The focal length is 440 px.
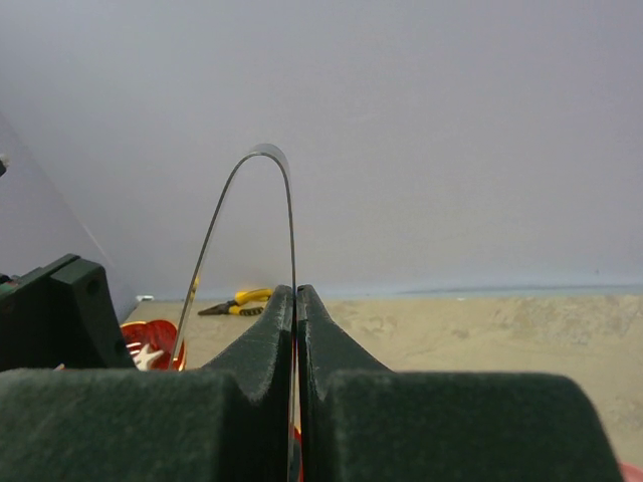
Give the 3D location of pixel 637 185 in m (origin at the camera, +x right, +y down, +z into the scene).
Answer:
(0.365, -0.064, 0.520)

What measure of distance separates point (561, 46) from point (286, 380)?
0.522 metres

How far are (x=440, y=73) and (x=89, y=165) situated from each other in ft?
2.115

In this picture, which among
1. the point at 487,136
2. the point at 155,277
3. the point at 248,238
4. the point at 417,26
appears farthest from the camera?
the point at 155,277

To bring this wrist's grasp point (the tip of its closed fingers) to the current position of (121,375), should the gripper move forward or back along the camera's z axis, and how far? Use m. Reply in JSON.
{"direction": "back", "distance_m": 0.116}

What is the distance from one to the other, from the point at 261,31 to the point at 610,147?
0.437 meters

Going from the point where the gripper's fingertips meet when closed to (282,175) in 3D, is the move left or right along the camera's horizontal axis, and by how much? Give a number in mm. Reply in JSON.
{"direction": "left", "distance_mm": 50}

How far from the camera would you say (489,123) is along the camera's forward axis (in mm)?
534

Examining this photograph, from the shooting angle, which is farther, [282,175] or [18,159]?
[18,159]

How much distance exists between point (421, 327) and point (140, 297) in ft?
2.230

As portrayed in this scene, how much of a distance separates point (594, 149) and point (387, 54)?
0.262m

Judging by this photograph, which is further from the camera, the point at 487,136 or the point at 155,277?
the point at 155,277

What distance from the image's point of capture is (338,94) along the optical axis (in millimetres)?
575

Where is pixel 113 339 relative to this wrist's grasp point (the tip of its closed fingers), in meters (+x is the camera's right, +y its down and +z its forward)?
(-0.085, 0.027, 0.041)

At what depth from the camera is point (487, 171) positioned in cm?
56.8

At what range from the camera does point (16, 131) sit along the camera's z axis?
2.629ft

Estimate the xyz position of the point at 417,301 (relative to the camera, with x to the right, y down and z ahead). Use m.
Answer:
(0.145, 0.093, 0.674)

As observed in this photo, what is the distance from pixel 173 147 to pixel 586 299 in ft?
2.119

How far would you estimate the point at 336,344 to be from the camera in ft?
0.300

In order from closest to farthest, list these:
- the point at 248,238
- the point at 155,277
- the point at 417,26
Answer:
the point at 417,26, the point at 248,238, the point at 155,277

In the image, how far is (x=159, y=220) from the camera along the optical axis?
829 mm

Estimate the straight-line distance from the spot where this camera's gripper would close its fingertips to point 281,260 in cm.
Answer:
63.4

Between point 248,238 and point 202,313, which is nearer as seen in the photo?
point 248,238

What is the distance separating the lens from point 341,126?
598mm

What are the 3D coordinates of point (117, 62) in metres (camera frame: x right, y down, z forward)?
(-0.313, -0.273, 0.652)

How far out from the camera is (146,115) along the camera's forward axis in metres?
0.694

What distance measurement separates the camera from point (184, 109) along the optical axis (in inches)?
26.12
